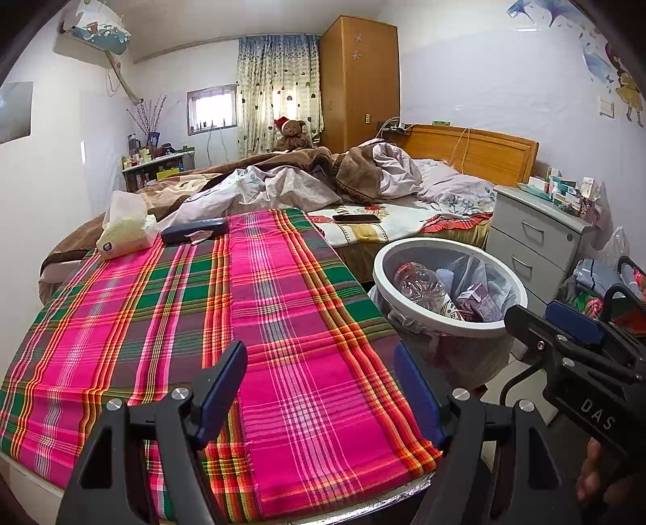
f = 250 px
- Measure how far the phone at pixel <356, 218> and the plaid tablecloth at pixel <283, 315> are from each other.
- Around 25.2 in.
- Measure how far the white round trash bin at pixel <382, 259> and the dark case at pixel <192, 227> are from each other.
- Around 14.0 in.
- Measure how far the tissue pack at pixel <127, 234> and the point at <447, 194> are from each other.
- Around 44.5 in.
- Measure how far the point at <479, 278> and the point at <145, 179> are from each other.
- Around 109.5 in.
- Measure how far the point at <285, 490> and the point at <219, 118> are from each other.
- Around 117.1 in.
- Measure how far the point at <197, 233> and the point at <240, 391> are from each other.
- Around 13.9 in.
